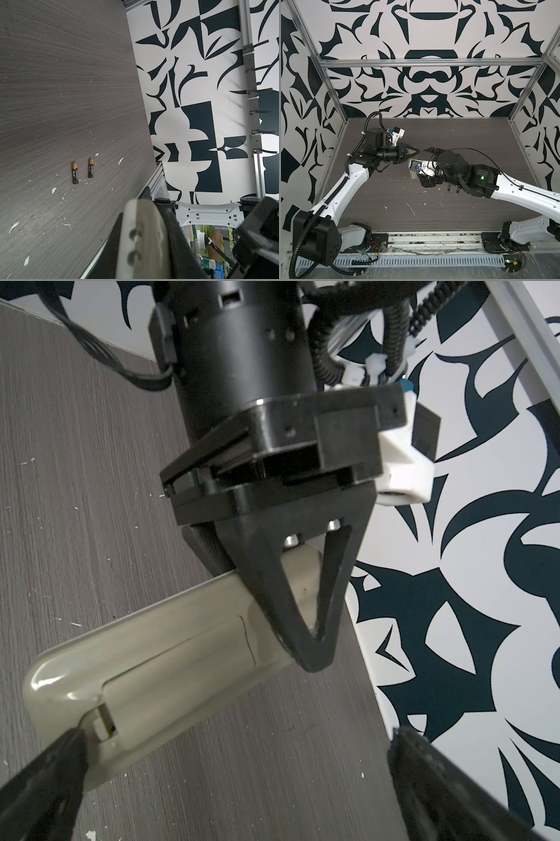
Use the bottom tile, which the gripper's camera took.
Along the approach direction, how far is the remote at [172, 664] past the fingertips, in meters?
0.026 m
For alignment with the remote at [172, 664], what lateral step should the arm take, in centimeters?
2.4 cm left
